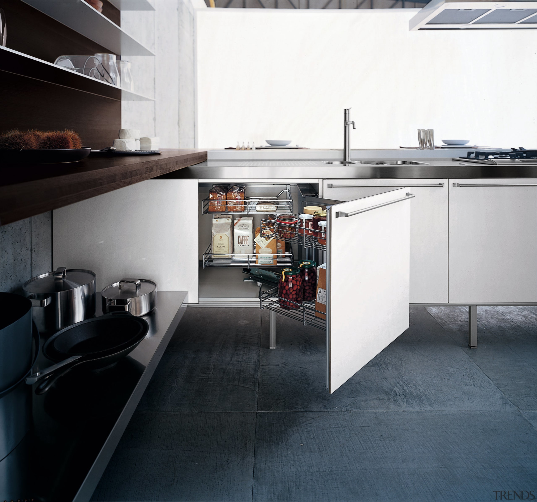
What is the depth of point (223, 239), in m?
2.436
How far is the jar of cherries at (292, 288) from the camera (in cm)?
206.6
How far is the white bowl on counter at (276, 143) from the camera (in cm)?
488.3
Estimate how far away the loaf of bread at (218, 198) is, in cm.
234.8
